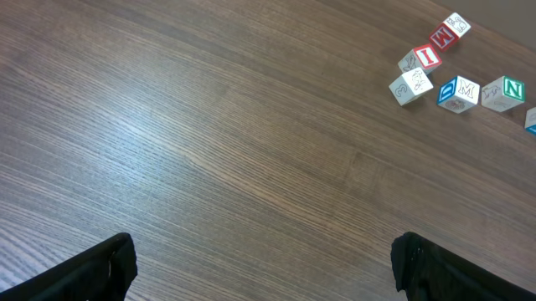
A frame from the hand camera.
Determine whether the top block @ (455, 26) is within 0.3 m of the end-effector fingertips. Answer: No.
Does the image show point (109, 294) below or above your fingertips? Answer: Below.
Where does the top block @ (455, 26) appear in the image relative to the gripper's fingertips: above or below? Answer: Above.
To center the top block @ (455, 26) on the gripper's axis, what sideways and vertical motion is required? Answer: Right 0.243 m, then up 0.065 m.
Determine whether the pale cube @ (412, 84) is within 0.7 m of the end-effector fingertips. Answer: Yes.
